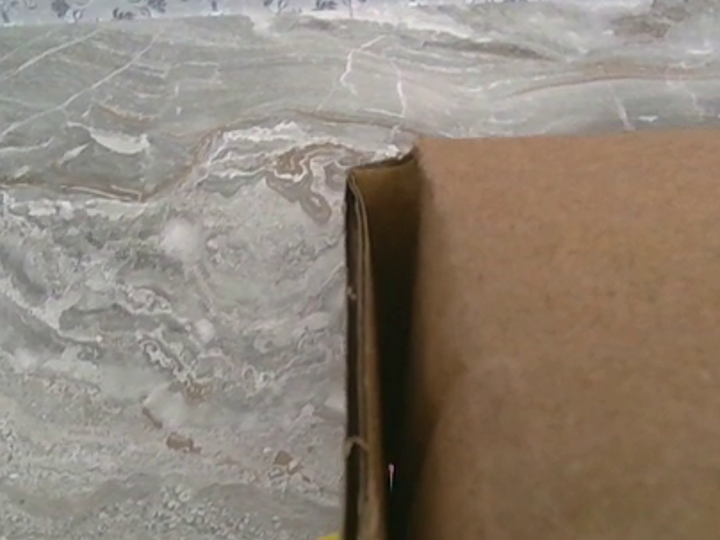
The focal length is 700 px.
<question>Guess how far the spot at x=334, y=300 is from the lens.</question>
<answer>It's about 10.4in away.</answer>
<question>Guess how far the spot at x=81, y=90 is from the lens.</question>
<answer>It's about 13.7in away.</answer>
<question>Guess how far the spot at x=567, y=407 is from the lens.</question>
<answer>It's about 2.7in away.</answer>
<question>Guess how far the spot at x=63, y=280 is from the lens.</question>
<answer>It's about 10.7in away.</answer>
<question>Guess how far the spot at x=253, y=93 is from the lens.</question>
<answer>It's about 13.6in away.</answer>
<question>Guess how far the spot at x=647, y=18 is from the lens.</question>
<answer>It's about 15.4in away.</answer>
